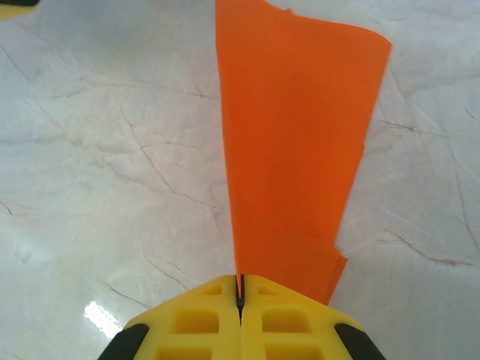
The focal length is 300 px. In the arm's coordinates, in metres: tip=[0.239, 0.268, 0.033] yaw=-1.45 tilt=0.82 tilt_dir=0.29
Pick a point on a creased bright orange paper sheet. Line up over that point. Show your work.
Creased bright orange paper sheet: pixel (301, 78)
Spot straight below the gripper: (252, 291)
Error right in the image ≈ 0.026 m
Error up in the image ≈ 0.093 m
Image right, in the arm's axes = (cos(yaw), sin(yaw)) = (cos(-1.45), sin(-1.45)) = (0.121, -0.993)
Image up, in the arm's axes = (-sin(yaw), cos(yaw)) = (0.993, 0.121)
Move = error right * image right + error up * image up = 0.026 * (0.121, -0.993) + 0.093 * (0.993, 0.121) = (0.095, -0.015) m
Goal = tip + move = (0.239, 0.268) + (0.095, -0.015) = (0.334, 0.253) m
Length of the move = sqrt(0.095^2 + (-0.015)^2) = 0.096 m
Lined up to begin with (within 0.02 m)? 0.096 >= 0.02, so no
